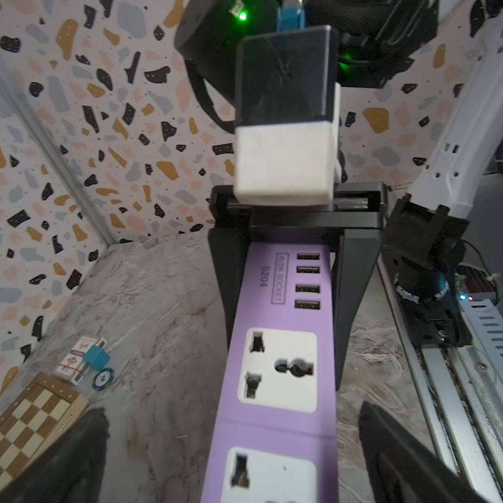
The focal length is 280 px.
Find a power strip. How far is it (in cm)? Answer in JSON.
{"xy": [274, 425], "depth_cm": 10.6}
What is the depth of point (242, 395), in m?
0.115
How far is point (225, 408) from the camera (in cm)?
11.3
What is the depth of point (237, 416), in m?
0.110
